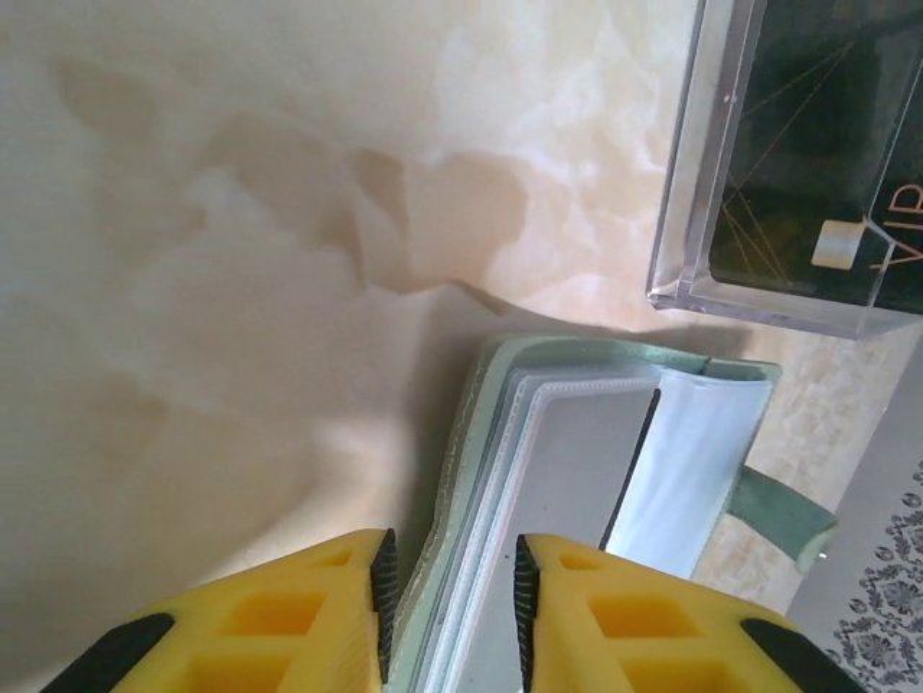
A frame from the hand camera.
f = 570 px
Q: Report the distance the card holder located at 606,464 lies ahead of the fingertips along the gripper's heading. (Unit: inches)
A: 1.7 in more.
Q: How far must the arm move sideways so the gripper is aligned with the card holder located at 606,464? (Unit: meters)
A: 0.037 m right.
